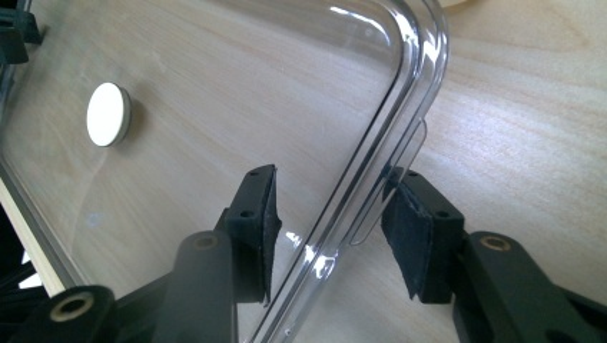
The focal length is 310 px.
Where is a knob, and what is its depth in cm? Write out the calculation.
Position in the image: (108, 113)
Opposite edges: (108, 83), (108, 145)
Span in the image = 145 − 83 = 62 px
Real span ≈ 3.8 cm
Distance = focal length × real span ÷ span in the image = 310 × 3.8 ÷ 62 = 19.0 cm
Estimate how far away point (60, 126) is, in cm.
21.8
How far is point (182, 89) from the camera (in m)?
0.165
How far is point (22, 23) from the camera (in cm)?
23.9
